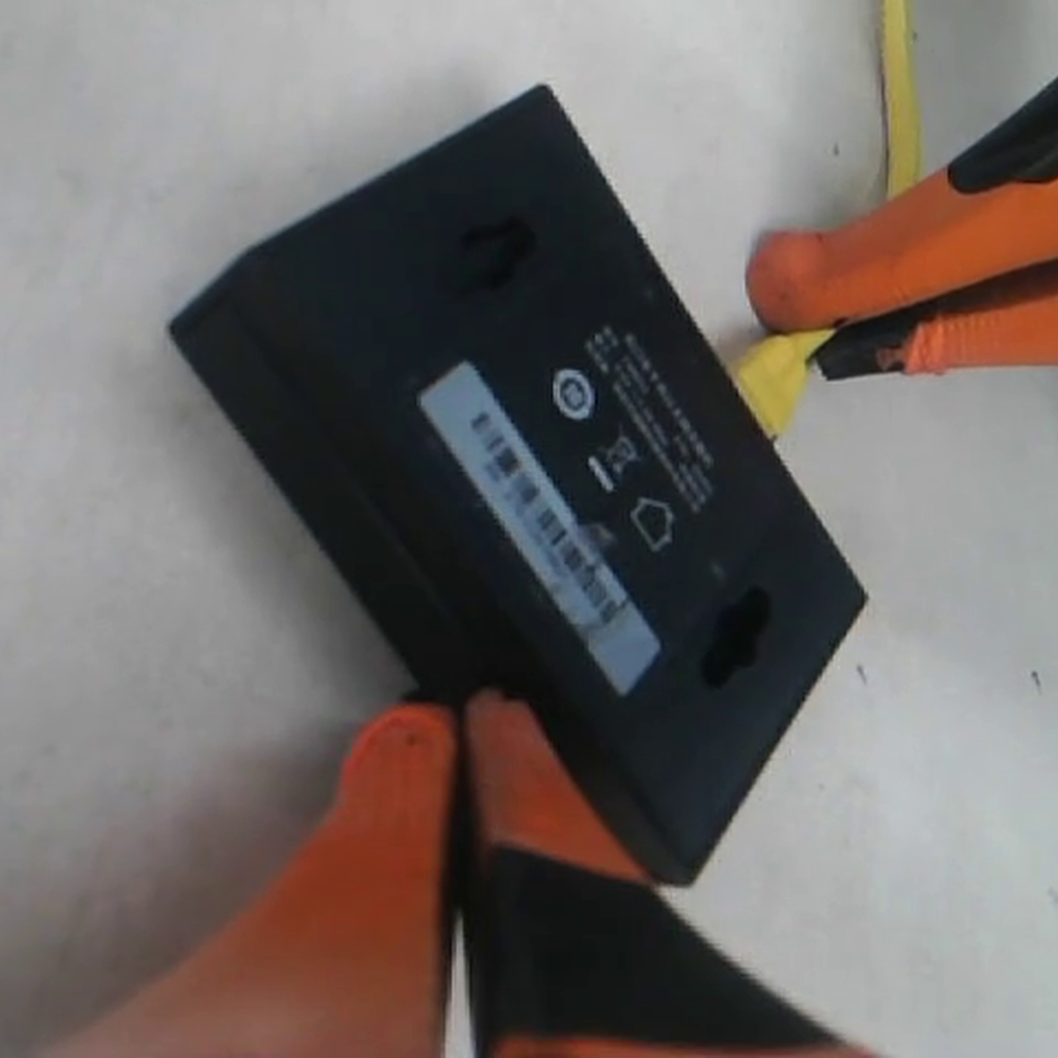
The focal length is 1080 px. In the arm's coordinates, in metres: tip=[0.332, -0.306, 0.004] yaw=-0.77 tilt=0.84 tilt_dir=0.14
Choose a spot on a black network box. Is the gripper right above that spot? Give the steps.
Black network box: pixel (461, 362)
Spot straight below the gripper: (407, 770)
Gap right in the picture ≈ -0.009 m (as if seen from straight overhead; perspective puts the point's pixel right of the landing spot)
Gap up in the picture ≈ 0.041 m
Picture right, in the arm's axes = (cos(yaw), sin(yaw)) = (cos(-0.77), sin(-0.77)) = (0.718, -0.696)
Picture up, in the arm's axes = (-sin(yaw), cos(yaw)) = (0.696, 0.718)
Move = gap right × picture right + gap up × picture up = -0.009 × (0.718, -0.696) + 0.041 × (0.696, 0.718) = (0.022, 0.036) m
Goal = tip + move = (0.332, -0.306) + (0.022, 0.036) = (0.354, -0.270) m
Length of the move = √(0.022² + 0.036²) = 0.042 m
Lined up (within 0.02 m)? 0.042 ≥ 0.02, so no
